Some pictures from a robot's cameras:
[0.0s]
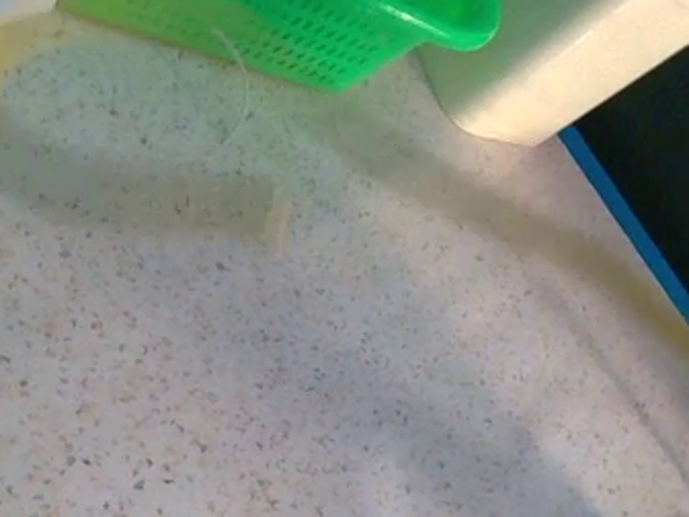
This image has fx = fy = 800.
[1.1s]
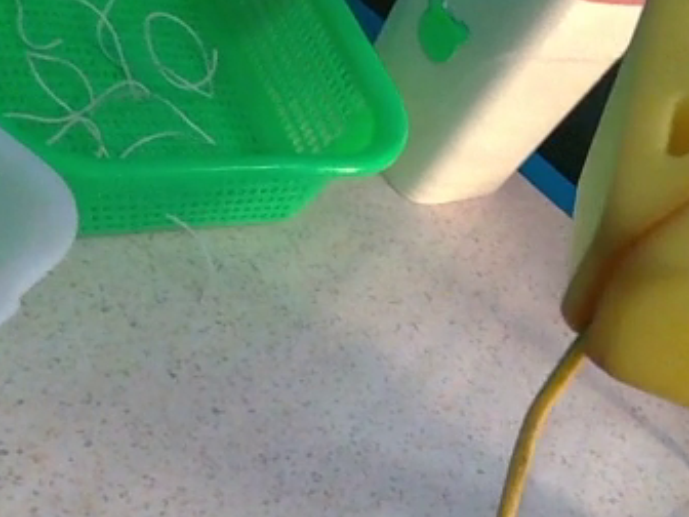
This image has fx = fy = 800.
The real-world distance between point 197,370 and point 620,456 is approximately 30cm.
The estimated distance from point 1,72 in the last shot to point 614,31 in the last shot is 39cm.
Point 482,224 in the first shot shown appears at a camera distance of 52cm.
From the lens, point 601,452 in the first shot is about 48cm away.
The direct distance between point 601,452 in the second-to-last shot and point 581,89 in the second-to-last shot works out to 24cm.
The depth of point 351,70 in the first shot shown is 44cm.
